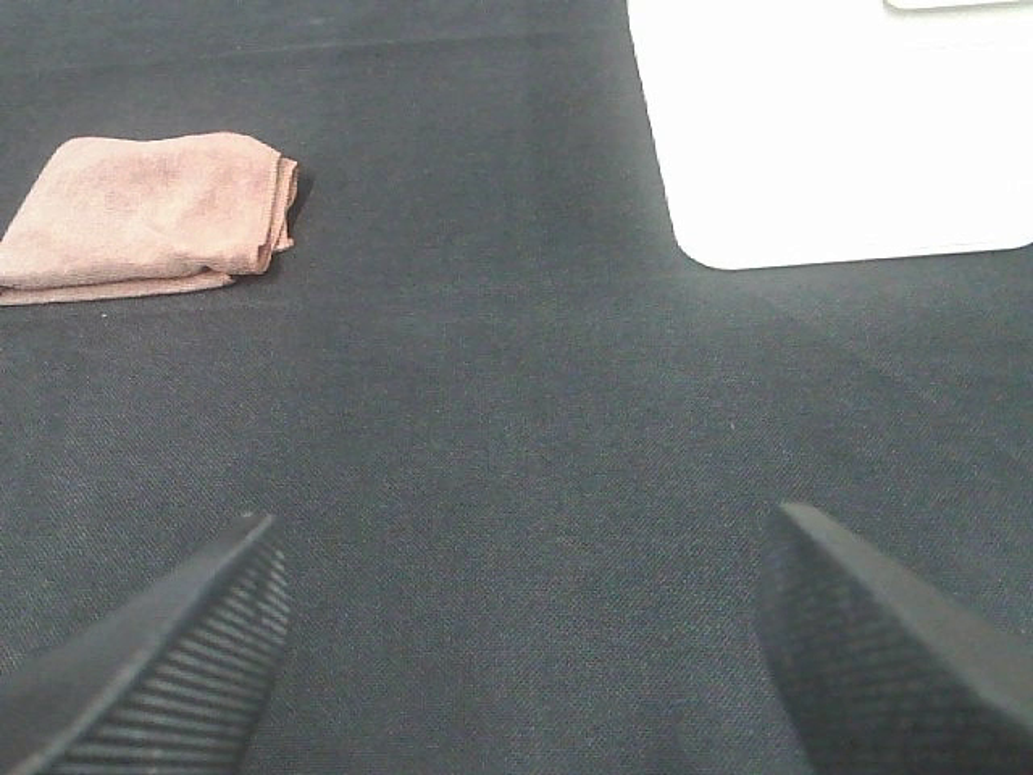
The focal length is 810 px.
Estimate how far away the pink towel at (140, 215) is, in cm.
51.3
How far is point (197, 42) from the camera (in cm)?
68.6
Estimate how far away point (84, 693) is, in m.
0.07
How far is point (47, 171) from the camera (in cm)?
53.5
